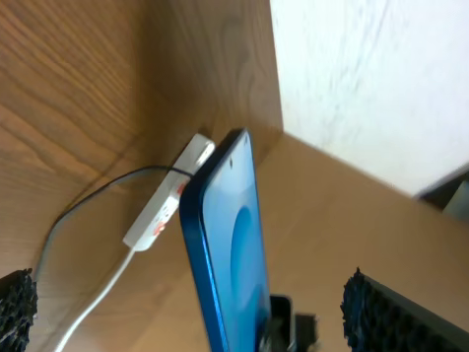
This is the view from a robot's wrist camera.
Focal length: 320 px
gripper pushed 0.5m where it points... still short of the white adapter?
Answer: no
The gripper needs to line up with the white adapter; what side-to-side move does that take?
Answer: left by 0.066m
